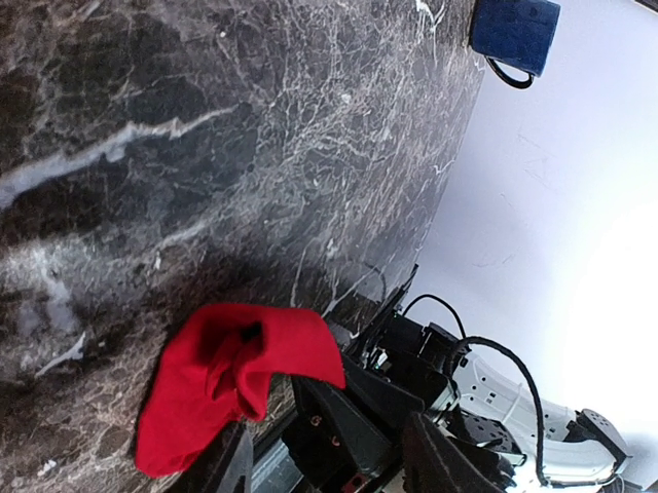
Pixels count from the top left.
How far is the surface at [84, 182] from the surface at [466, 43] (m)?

Around 0.377 m.

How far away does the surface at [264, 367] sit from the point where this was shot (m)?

Around 0.106 m.

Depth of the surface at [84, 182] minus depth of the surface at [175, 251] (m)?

Around -0.035 m.

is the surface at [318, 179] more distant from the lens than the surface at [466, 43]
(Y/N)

N.

